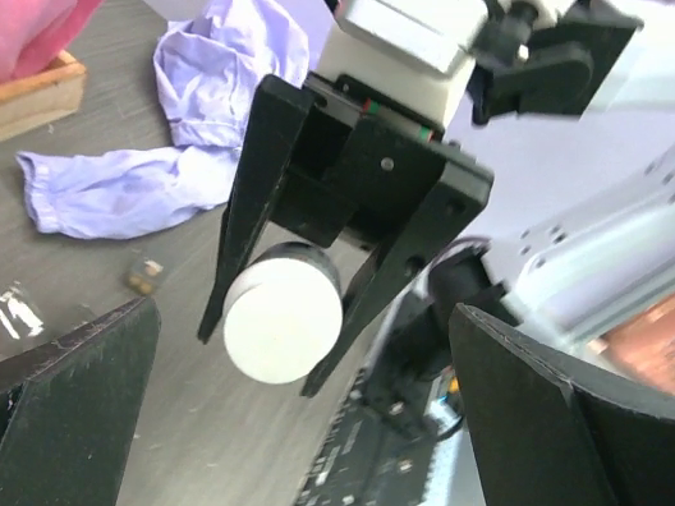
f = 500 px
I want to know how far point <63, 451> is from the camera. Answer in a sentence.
Point <63, 451> sits 8.9cm from the camera.

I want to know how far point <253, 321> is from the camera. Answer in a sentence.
Point <253, 321> sits 18.5cm from the camera.

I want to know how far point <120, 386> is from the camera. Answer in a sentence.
Point <120, 386> sits 11.7cm from the camera.

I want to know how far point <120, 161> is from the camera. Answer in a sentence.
Point <120, 161> sits 46.9cm from the camera.

